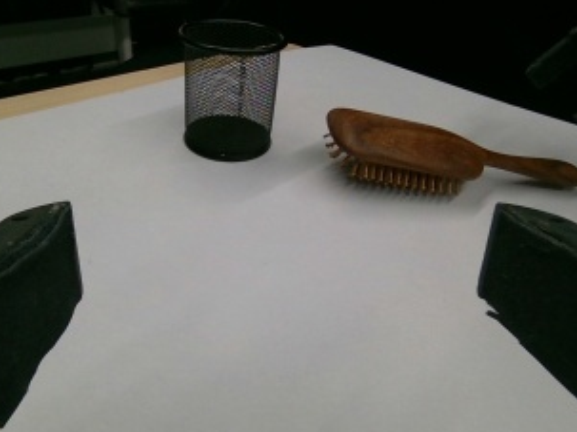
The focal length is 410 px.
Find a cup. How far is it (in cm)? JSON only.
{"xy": [231, 88], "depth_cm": 32.8}
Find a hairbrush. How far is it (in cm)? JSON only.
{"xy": [406, 149], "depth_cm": 32.2}
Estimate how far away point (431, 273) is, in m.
0.279
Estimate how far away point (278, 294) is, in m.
0.252
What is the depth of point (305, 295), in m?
0.253
